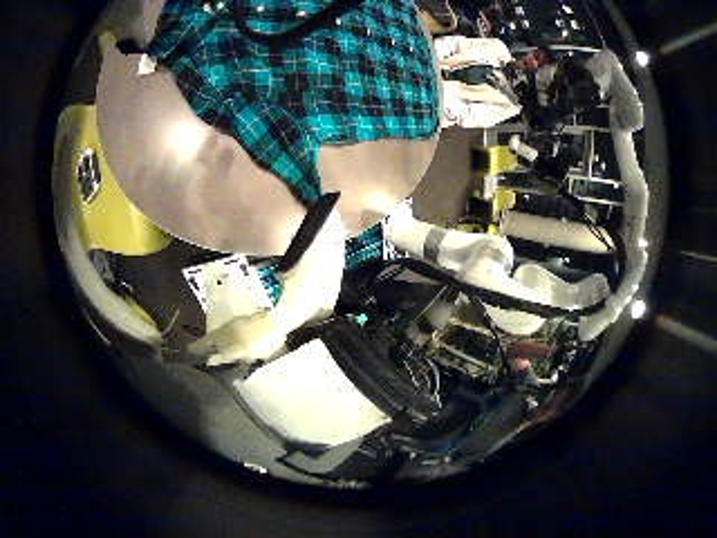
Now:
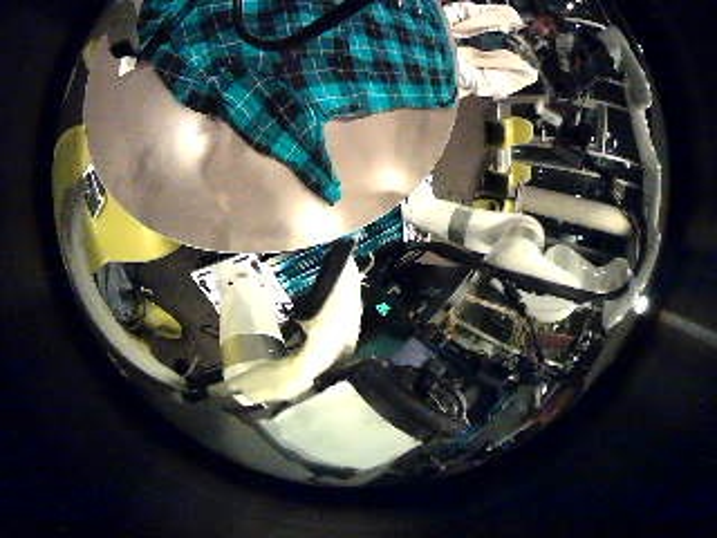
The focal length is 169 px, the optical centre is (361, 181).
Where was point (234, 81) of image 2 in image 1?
[246, 105]
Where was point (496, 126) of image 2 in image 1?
[482, 154]
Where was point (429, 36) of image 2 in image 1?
[416, 72]
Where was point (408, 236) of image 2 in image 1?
[388, 254]
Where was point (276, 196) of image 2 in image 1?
[271, 207]
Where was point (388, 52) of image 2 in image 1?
[377, 88]
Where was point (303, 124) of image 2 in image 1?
[300, 148]
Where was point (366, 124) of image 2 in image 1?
[354, 150]
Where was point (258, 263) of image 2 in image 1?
[247, 266]
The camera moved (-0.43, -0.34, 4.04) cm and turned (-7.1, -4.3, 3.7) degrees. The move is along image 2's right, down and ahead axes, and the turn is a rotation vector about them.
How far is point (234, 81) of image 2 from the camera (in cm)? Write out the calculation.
Same point in image 1: (246, 105)
Lens distortion: too large to triangulate
Estimated depth ≈ 13.6 cm
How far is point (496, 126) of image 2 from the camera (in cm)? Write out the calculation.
Same point in image 1: (482, 154)
Lens distortion: too large to triangulate
Estimated depth ≈ 219.8 cm
